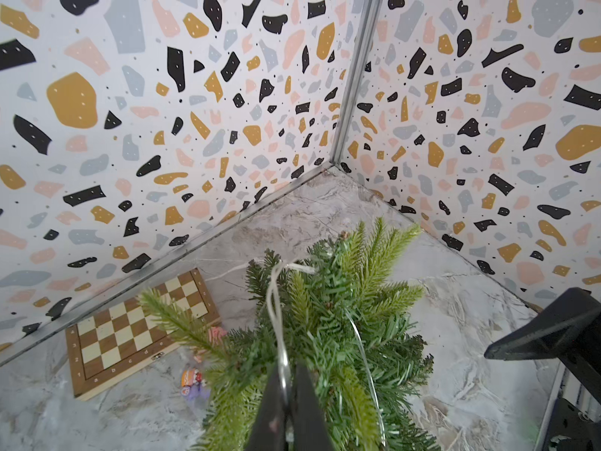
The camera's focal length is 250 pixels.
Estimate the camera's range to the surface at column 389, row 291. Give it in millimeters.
about 234 millimeters
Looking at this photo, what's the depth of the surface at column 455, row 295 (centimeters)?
about 60.1 centimeters
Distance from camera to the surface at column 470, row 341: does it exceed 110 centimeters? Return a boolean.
false
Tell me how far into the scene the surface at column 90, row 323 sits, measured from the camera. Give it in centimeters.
about 43.3 centimeters
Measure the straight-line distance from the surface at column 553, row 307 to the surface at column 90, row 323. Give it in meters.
about 0.622 meters
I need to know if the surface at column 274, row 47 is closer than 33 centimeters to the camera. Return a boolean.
false
